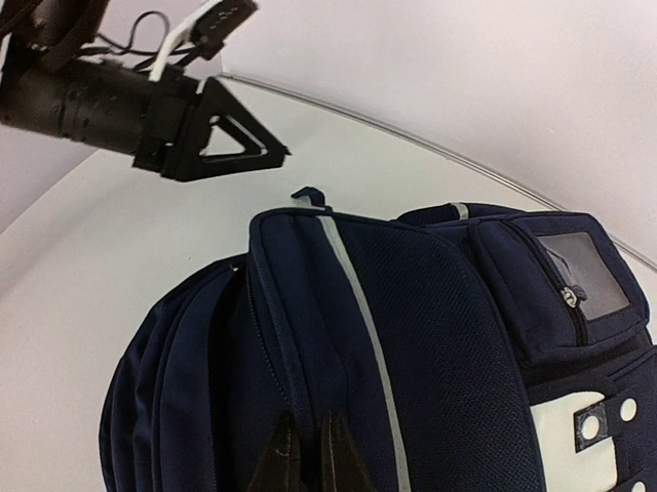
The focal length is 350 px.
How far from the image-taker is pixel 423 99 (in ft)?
1.586

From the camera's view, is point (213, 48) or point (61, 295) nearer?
point (213, 48)

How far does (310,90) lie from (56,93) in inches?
18.95

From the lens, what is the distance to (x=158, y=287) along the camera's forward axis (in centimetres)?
33.7

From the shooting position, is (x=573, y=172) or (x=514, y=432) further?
(x=573, y=172)

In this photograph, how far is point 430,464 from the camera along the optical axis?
129 mm

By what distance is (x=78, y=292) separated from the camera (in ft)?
1.072

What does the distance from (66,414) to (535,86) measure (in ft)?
2.123

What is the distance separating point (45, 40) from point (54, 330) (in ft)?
0.955

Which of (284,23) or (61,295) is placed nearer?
(61,295)

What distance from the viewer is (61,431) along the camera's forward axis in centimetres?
23.6

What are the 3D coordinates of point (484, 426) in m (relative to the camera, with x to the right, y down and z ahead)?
(0.075, 0.083, 0.136)

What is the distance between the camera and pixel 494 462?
0.125 metres

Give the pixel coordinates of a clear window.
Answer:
[580, 275]

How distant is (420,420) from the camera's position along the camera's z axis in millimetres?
143

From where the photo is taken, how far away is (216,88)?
0.648ft

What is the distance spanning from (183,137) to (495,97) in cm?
41.3

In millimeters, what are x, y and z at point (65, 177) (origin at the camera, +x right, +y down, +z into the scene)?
(-395, -107, 441)
